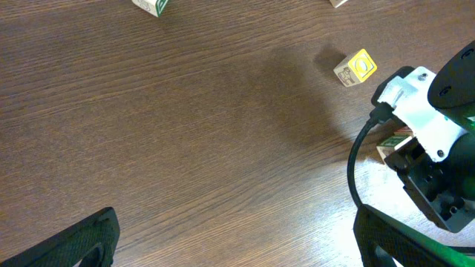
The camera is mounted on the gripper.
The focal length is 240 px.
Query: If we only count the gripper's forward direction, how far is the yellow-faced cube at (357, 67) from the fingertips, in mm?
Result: 222
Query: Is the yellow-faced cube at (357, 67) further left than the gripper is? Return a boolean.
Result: False
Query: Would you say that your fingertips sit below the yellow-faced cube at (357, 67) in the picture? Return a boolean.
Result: True
